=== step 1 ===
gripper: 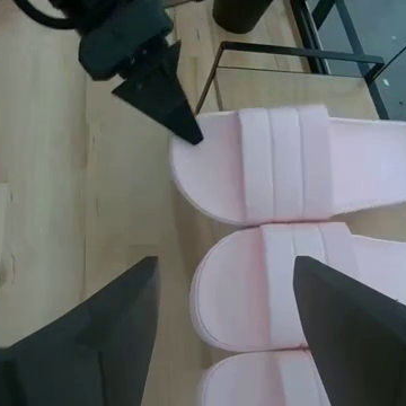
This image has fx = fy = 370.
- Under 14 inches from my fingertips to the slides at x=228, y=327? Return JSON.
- {"result": true}
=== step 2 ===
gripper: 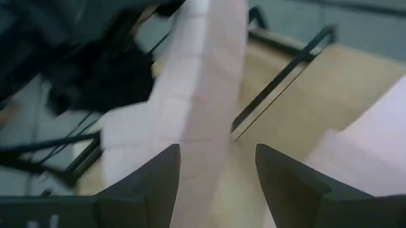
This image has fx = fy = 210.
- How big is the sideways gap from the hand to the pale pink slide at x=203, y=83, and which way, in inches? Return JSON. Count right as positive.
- {"right_in": -0.4}
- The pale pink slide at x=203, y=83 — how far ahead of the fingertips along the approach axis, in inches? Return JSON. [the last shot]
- {"result_in": 0.9}
